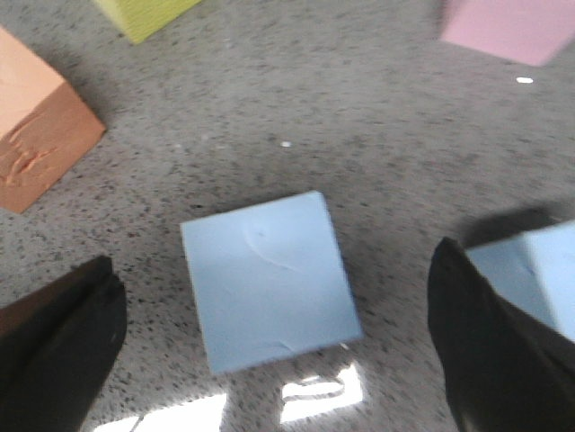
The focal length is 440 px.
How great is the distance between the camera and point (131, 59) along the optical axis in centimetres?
25.2

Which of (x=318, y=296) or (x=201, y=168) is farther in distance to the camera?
(x=201, y=168)

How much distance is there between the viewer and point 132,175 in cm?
23.8

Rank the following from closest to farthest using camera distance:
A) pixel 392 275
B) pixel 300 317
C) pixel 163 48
pixel 300 317 → pixel 392 275 → pixel 163 48

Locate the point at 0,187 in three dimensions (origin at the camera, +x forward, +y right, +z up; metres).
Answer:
(0.199, -0.129, 0.004)

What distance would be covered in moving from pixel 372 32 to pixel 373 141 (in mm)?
71

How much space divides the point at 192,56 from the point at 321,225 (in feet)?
0.46

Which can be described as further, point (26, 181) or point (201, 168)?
point (201, 168)

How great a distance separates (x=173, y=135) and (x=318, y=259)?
4.64 inches

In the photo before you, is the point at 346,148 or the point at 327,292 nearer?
the point at 327,292

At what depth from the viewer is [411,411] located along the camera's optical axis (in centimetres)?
22.0

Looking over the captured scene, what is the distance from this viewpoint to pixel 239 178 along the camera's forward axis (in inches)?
9.52

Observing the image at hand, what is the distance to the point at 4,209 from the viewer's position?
229mm

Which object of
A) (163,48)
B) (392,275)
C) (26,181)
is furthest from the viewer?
(163,48)

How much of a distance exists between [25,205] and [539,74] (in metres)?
0.30

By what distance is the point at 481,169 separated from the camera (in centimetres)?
25.4

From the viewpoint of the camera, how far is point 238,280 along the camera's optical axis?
0.17m

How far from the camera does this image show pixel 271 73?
25.9 centimetres

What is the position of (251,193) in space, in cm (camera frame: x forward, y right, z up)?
(24.0, -2.0, 0.2)

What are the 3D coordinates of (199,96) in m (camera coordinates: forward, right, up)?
(0.252, -0.050, 0.057)

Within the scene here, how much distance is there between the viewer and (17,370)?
6.4cm

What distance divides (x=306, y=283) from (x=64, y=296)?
10.8cm

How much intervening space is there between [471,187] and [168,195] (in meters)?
0.17
